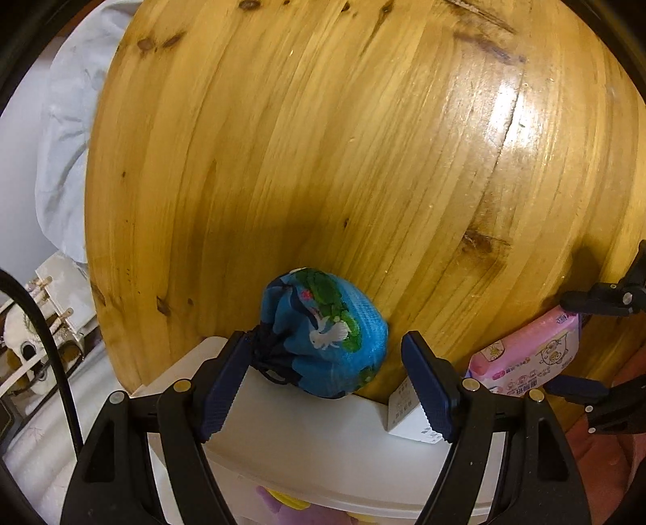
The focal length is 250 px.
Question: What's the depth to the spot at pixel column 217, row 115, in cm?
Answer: 10 cm.

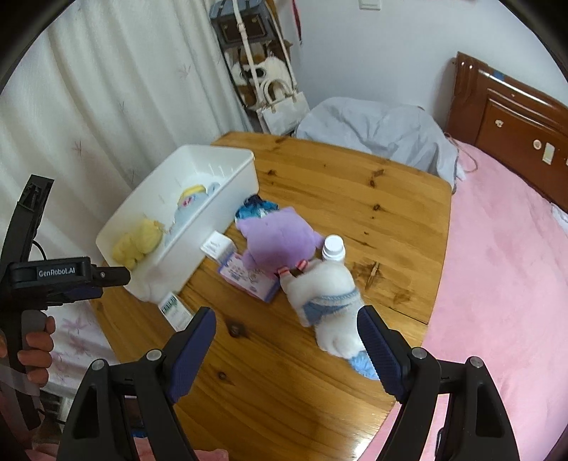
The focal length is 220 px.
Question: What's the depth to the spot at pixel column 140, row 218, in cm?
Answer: 41 cm.

